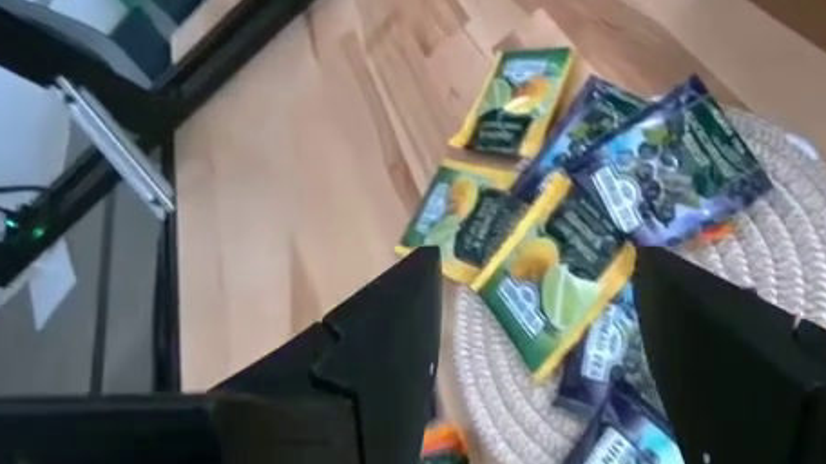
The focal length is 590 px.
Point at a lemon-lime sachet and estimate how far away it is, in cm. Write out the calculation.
Location: (560, 267)
Edges: (505, 329), (602, 212)
Size in pixels = √((602 - 505)² + (329 - 212)²) = 152 px
Physical size ≈ 7.4 cm
Depth = focal length × physical size / size in pixels = 590 × 7.4 / 152 = 28.7 cm
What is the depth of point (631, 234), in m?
0.26
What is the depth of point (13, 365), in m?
2.29
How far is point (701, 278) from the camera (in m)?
0.09
